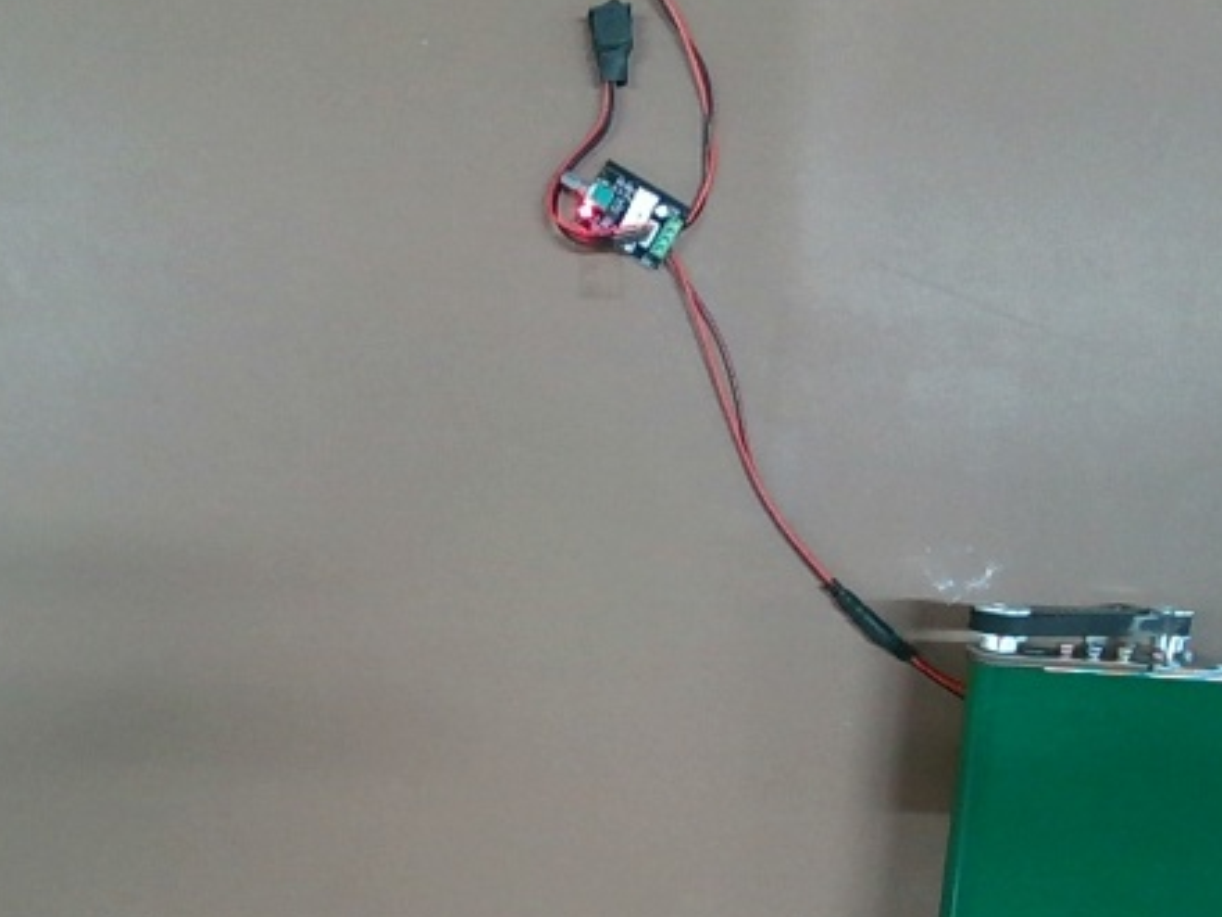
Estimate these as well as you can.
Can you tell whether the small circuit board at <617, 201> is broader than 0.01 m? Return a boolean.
true
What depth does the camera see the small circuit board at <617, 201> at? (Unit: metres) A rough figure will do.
0.53
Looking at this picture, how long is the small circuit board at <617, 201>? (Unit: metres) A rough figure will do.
0.05
